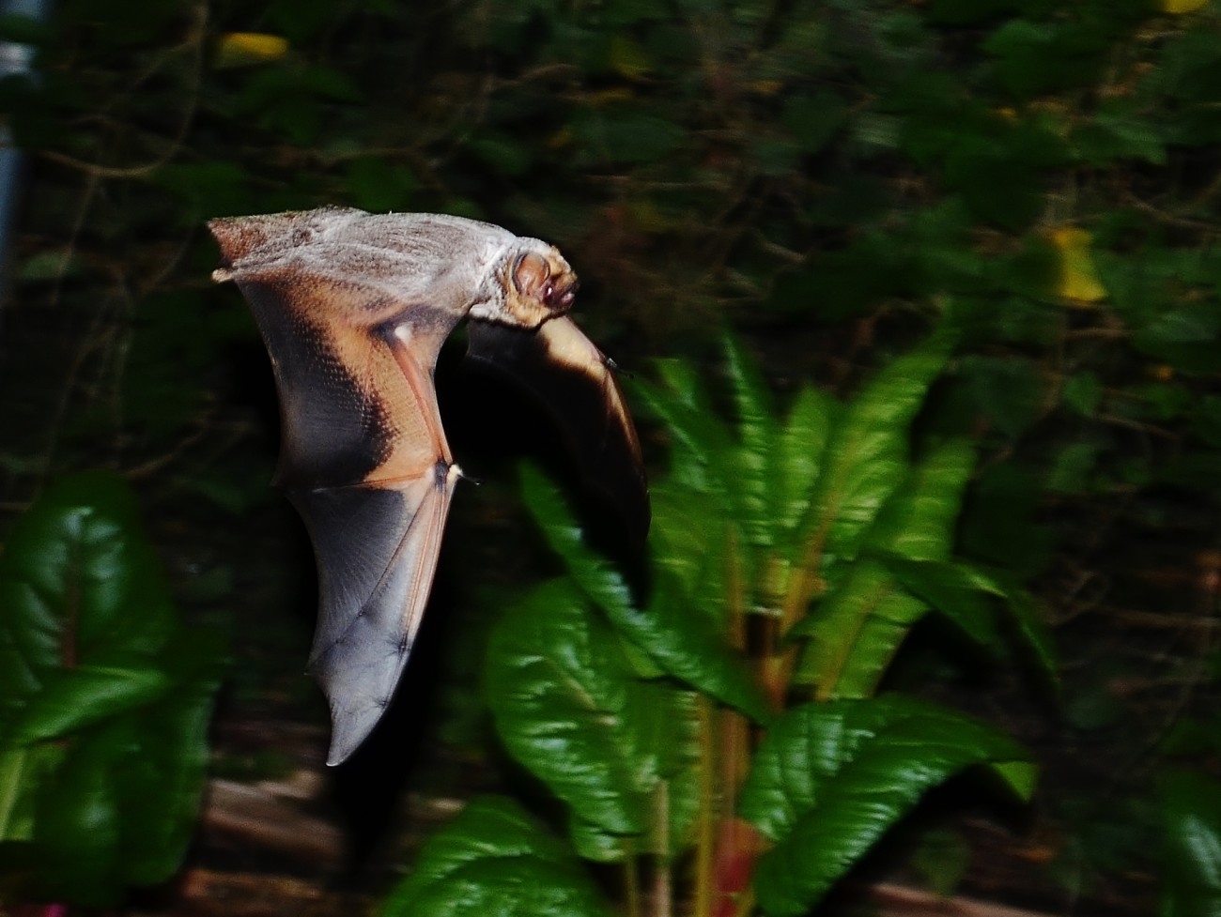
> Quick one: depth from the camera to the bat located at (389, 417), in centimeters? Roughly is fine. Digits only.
54
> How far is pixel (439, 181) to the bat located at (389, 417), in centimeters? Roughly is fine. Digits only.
45
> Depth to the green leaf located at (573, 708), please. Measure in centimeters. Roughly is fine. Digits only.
72
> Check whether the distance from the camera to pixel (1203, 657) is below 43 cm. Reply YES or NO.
NO
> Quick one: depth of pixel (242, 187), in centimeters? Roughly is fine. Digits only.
98
